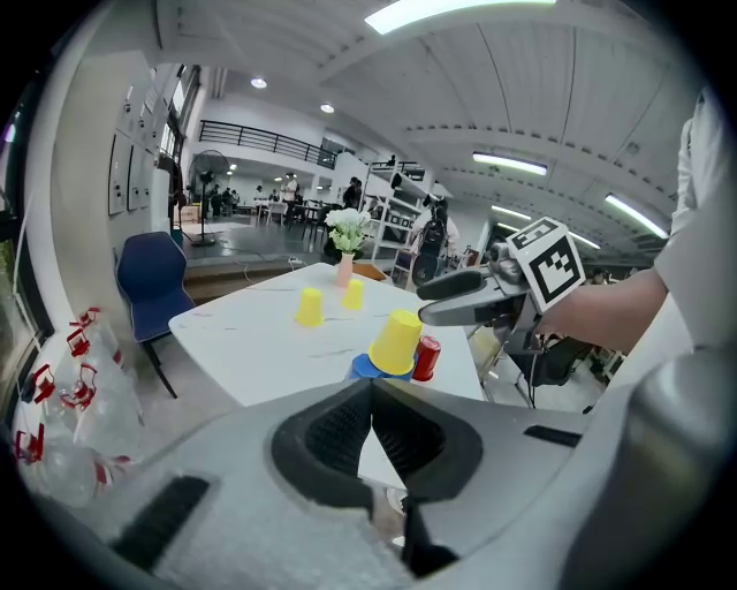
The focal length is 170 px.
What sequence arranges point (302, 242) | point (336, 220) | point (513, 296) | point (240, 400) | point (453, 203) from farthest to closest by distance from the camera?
point (453, 203) > point (302, 242) > point (336, 220) > point (240, 400) > point (513, 296)

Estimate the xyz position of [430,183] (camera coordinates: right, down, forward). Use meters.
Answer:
(1.588, -2.829, 3.904)

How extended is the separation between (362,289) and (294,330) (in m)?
0.237

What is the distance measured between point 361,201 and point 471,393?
321.4cm

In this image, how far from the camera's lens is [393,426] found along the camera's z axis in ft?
0.270

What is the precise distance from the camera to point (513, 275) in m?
0.156

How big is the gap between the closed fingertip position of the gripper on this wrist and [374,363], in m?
0.144

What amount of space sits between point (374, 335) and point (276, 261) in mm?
2320

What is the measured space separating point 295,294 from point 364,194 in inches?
116.27

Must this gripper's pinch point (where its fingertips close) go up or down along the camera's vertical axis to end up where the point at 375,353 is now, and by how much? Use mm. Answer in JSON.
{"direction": "down", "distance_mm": 34}

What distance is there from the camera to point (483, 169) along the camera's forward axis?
116.32 inches

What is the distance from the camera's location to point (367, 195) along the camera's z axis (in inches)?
112.15

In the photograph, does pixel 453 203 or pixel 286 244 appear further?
pixel 453 203

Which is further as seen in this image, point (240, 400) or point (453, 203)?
point (453, 203)

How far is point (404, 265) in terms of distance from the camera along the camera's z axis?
2.911 metres

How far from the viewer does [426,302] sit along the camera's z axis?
72.0 cm

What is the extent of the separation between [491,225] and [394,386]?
5.838 metres

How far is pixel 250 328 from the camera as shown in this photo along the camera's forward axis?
0.344 metres

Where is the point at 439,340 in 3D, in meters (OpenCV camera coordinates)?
(0.208, 0.138, 0.480)

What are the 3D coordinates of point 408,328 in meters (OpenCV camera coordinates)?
(0.052, 0.046, 0.222)

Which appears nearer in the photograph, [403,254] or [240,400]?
[240,400]

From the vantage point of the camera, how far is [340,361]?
0.337 m

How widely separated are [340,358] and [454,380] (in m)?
0.257

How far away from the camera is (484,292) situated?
0.574 feet

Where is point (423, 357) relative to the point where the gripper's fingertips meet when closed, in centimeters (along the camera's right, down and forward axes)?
(9.9, 7.2, 21.1)

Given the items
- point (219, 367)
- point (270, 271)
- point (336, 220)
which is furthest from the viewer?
point (270, 271)

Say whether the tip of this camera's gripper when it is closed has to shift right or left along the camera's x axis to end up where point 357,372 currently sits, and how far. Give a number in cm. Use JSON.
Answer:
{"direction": "left", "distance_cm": 2.3}
